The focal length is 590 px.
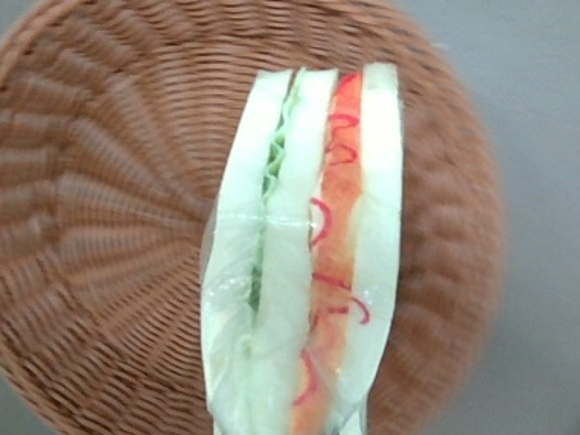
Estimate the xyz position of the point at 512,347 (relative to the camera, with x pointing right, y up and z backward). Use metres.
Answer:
(0.135, -0.079, -0.347)

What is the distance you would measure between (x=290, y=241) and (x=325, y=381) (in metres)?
0.04

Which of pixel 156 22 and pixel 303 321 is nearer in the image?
pixel 303 321

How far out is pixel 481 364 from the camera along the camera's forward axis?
1.152 feet

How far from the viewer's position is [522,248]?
1.107 feet

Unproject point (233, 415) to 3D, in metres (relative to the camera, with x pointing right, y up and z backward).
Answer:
(-0.014, -0.048, -0.143)

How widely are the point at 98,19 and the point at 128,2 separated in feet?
0.06

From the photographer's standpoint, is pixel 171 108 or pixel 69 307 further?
pixel 69 307

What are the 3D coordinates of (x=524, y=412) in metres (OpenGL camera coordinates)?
(0.145, -0.121, -0.351)

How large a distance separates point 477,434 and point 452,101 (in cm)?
21.2

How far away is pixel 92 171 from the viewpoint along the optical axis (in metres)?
0.36

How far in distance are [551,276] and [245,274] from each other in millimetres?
243

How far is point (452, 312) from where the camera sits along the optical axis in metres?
0.30

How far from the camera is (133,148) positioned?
13.87 inches

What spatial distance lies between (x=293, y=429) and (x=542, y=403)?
0.27 m

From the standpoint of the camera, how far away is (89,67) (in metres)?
0.33

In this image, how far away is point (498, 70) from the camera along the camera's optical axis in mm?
326

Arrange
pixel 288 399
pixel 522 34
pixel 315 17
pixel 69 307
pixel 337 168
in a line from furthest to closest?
pixel 69 307 > pixel 522 34 > pixel 315 17 > pixel 337 168 > pixel 288 399

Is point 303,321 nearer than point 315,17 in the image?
Yes

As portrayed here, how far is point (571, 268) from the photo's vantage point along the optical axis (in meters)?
0.34

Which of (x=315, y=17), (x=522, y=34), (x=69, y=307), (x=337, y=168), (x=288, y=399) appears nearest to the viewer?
(x=288, y=399)

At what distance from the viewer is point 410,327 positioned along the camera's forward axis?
325mm

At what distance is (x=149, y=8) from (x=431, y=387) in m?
0.24
